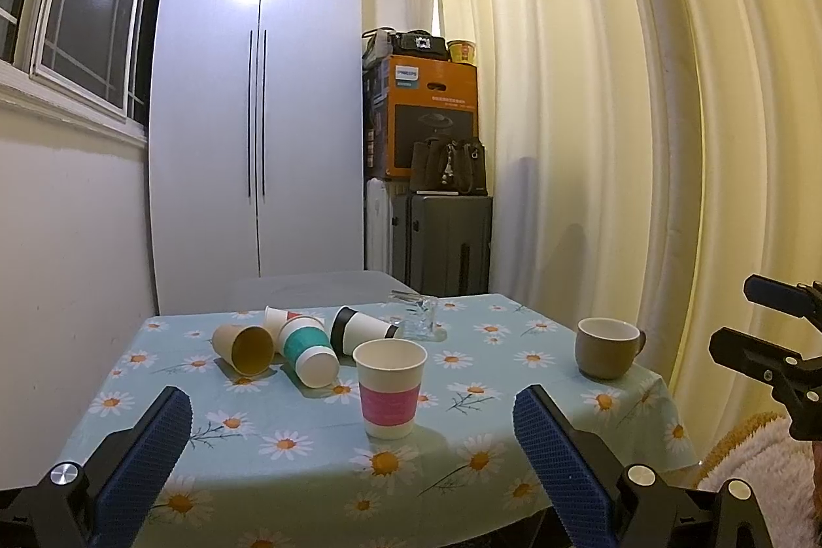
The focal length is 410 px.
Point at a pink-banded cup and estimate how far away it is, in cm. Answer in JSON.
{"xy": [388, 397], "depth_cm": 37.9}
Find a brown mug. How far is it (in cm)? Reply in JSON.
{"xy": [605, 348], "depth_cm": 46.8}
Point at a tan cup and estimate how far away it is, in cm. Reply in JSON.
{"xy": [242, 348], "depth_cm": 53.5}
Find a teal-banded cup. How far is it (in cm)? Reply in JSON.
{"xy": [308, 351], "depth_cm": 50.1}
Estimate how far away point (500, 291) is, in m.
1.464
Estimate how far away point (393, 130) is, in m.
1.579
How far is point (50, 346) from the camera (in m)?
0.761
